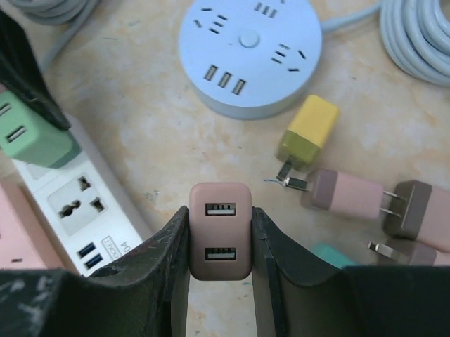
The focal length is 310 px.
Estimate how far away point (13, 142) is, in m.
0.176
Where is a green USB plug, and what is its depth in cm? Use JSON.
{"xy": [43, 145], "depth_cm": 18.6}
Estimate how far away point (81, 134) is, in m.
0.241
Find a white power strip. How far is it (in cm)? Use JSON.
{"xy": [97, 222], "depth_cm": 21.4}
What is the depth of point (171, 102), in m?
0.255
